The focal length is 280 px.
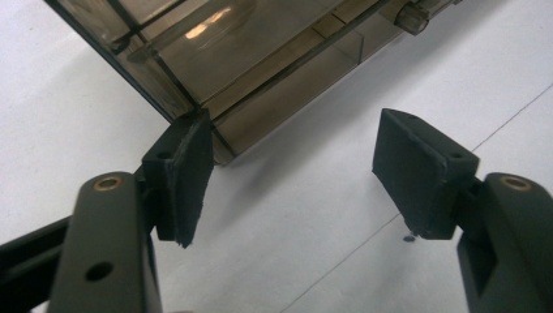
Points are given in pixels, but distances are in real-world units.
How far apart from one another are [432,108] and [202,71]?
98mm

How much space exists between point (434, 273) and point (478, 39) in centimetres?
10.9

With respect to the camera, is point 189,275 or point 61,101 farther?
point 61,101

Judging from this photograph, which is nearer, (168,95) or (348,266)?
(168,95)

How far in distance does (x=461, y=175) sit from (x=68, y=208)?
0.16 m

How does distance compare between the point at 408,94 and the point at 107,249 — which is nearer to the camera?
the point at 107,249

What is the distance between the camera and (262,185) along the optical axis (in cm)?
12.2

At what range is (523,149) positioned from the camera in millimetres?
110

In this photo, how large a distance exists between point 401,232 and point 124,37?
107 mm

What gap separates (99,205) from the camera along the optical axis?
0.06 metres

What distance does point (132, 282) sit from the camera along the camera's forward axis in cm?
4.7

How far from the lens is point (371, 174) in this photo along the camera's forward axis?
116 millimetres

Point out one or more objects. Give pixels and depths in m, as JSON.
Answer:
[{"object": "box", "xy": [261, 59], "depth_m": 0.099}]

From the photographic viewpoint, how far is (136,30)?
65mm

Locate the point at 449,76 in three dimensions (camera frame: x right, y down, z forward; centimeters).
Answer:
(7.8, -3.6, 12.7)

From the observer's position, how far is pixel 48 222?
0.13 metres

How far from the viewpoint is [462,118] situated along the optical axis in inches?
4.69

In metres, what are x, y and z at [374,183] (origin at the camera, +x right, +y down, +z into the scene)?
(0.040, 0.011, 0.115)
